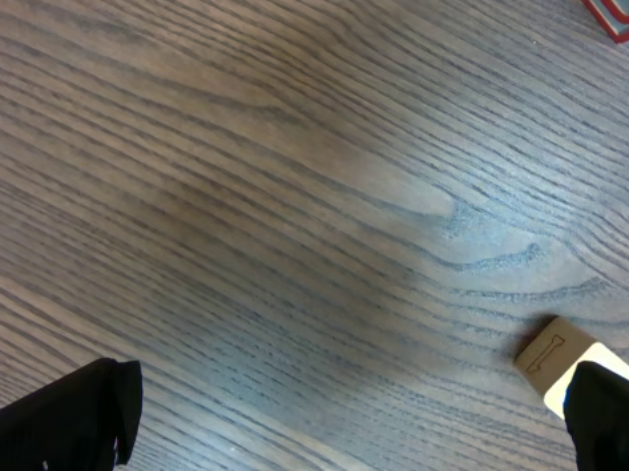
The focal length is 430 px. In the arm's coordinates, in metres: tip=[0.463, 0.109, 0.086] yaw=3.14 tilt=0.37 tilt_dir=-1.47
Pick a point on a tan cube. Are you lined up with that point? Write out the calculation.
Tan cube: pixel (559, 354)
Going straight down, the gripper lands at: (342, 295)
Offset right in the image ≈ 0.082 m
Offset up in the image ≈ -0.018 m
Image right, in the arm's axes = (cos(yaw), sin(yaw)) = (cos(3.14), sin(3.14)) = (-1.000, 0.002)
Image up, in the arm's axes = (-sin(yaw), cos(yaw)) = (-0.002, -1.000)
Move = offset right · image right + offset up · image up = 0.082 · (-1.000, 0.002) + (-0.018) · (-0.002, -1.000) = (-0.082, 0.018) m
Goal = tip + move = (0.463, 0.109) + (-0.082, 0.018) = (0.381, 0.127) m
Distance to move = √((-0.082)² + 0.018²) = 0.084 m
Lined up (within 0.02 m)? 0.084 ≥ 0.02, so no
